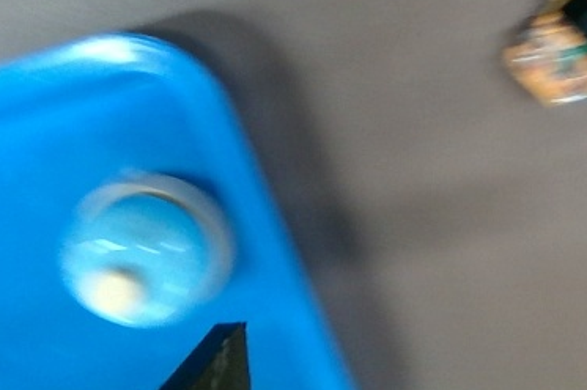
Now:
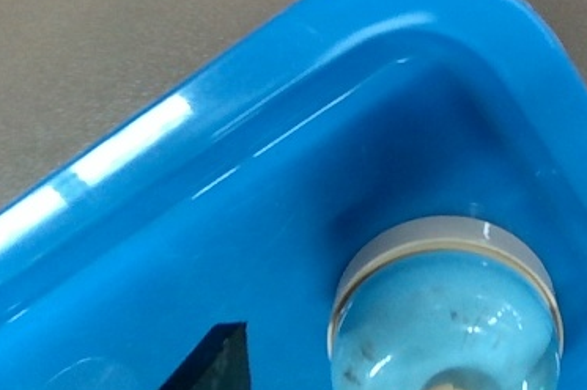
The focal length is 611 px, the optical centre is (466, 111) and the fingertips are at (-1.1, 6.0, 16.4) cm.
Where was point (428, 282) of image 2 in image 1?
[139, 215]
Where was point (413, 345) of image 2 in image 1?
[117, 246]
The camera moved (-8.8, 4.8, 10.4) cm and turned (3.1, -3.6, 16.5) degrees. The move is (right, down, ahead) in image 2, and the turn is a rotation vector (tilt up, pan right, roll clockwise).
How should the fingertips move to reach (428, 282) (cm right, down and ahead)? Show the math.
Same point in image 1: (139, 215)
Lens distortion: small
Corrected for the turn = (139, 215) rotated by (-3.1, 3.6, -16.5) degrees = (229, 328)
Parallax in x = 229 - 428 = -199 px
Pixels from centre = 229 - 466 = -237 px
Depth = (focal length · move right - pixels from centre · move ahead) / parallax = (611 · (-8.8) - (-237) · 10.4) / (-199) = (-5376.8 - (-2464.8)) / (-199) = -2912 / (-199) = 14.6 cm
Right of the camera = (x - centre x) · depth / focal length = (428 - 466) · 14.6 / 611 = -0.9 cm
Down from the camera = (y - centre y) · depth / focal length = (282 - 111) · 14.6 / 611 = 4.1 cm
Offset = (right, down, depth) - fingertips = (-0.9, 4.1, 14.6) - (-1.1, 6.0, 16.4) = (0.2, -1.9, -1.8) cm
Between the fingers? no
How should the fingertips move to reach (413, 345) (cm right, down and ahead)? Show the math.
Same point in image 1: (117, 246)
Lens distortion: small
Corrected for the turn = (117, 246) rotated by (-3.1, 3.6, -16.5) degrees = (216, 363)
Parallax in x = 216 - 413 = -197 px
Pixels from centre = 216 - 466 = -250 px
Depth = (focal length · move right - pixels from centre · move ahead) / parallax = (611 · (-8.8) - (-250) · 10.4) / (-197) = (-5376.8 - (-2600)) / (-197) = -2776.8 / (-197) = 14.1 cm
Right of the camera = (x - centre x) · depth / focal length = (413 - 466) · 14.1 / 611 = -1.2 cm
Down from the camera = (y - centre y) · depth / focal length = (345 - 111) · 14.1 / 611 = 5.4 cm
Offset = (right, down, depth) - fingertips = (-1.2, 5.4, 14.1) - (-1.1, 6.0, 16.4) = (-0.1, -0.6, -2.3) cm
Between the fingers? yes
